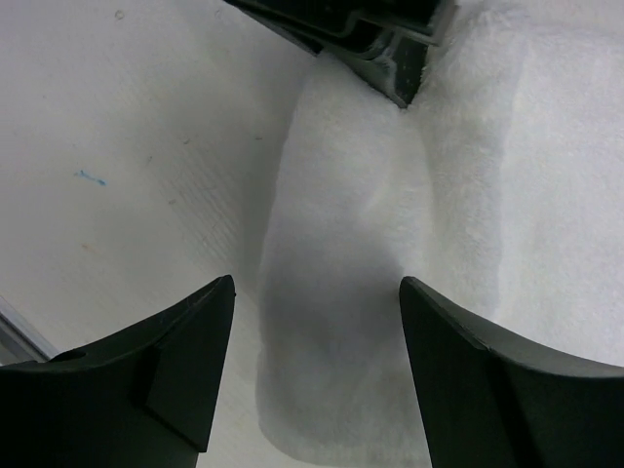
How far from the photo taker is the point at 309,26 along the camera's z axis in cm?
9.0

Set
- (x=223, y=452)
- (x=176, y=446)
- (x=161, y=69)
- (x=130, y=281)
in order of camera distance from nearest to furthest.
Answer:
(x=176, y=446) < (x=161, y=69) < (x=130, y=281) < (x=223, y=452)

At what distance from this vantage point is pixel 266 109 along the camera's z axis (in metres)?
0.193

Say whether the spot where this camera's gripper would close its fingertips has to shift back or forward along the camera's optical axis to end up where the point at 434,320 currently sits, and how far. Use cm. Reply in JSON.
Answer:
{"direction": "back", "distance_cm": 4.4}

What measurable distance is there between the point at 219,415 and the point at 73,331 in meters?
0.096

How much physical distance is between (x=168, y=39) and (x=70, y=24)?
0.046 m

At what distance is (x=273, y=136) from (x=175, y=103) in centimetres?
5.1

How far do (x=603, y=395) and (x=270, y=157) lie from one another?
0.570 feet

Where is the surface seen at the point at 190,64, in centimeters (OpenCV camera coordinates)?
(-6.4, -8.6, 18.7)

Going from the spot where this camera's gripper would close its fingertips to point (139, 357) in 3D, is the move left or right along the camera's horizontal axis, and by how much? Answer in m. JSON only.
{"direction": "left", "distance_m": 0.033}

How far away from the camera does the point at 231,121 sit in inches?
7.60

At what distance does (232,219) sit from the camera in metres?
0.203

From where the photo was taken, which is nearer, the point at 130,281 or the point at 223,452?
the point at 130,281

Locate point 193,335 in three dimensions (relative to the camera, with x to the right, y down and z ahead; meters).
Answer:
(-0.034, 0.025, 0.102)

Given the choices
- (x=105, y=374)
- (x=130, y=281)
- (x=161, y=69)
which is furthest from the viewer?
(x=130, y=281)

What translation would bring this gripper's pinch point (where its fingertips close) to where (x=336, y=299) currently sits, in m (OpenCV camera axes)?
(0.009, 0.007, 0.013)

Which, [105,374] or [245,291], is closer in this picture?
[105,374]

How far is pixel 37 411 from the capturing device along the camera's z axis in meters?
0.050

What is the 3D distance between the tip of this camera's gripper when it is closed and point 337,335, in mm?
30

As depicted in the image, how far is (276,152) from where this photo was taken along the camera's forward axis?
197mm

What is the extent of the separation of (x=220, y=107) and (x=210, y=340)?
0.124 m

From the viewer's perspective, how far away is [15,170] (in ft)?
0.634

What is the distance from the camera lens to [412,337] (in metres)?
0.130

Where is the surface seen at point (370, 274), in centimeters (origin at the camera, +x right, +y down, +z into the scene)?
(2.1, 1.4, 16.1)

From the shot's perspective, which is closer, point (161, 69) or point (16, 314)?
point (161, 69)

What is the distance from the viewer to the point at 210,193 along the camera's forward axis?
200 mm
